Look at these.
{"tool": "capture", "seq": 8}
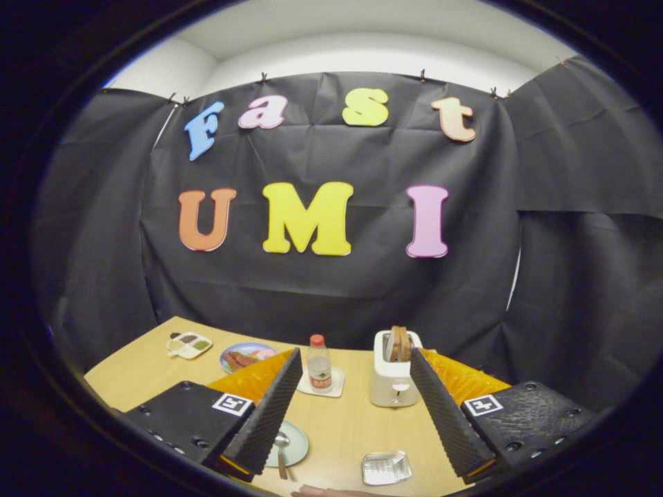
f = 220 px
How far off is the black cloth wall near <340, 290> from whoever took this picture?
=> 32.5 inches
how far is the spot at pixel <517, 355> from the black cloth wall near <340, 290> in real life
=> 31.5 inches
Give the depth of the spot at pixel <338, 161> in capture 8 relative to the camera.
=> 32.0 inches
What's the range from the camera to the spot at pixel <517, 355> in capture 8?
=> 20.8 inches
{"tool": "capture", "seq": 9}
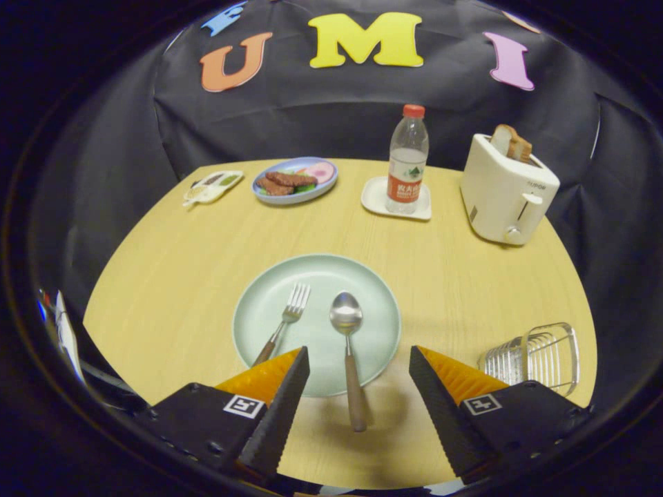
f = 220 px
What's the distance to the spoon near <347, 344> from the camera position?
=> 9.2 inches
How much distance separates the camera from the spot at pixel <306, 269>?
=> 12.5 inches
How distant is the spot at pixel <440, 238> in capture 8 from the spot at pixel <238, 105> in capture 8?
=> 48.1 inches
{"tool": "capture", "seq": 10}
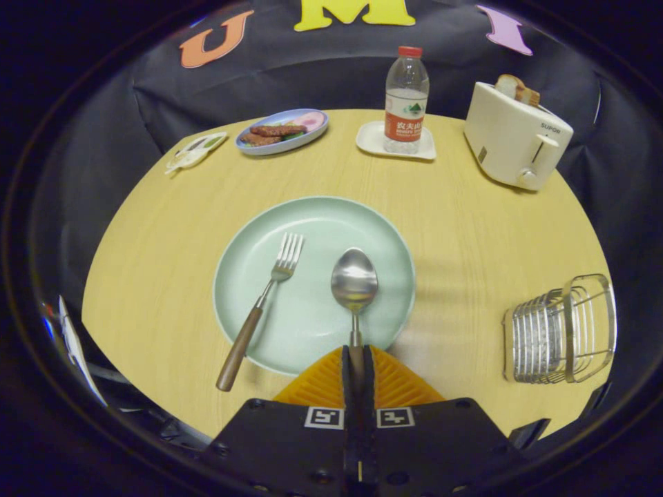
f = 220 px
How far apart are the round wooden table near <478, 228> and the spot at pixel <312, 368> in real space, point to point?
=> 10.2 inches
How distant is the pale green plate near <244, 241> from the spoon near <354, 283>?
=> 5.8 inches
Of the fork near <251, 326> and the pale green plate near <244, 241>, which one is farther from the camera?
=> The pale green plate
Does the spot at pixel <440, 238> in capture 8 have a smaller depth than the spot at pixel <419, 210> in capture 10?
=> Nope
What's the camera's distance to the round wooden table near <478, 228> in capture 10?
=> 9.2 inches
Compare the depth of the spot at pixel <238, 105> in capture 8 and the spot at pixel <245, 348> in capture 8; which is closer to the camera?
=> The spot at pixel <245, 348> in capture 8
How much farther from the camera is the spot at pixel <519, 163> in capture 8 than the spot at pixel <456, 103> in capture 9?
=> 7.7 inches
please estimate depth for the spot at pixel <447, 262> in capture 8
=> 30.3 inches
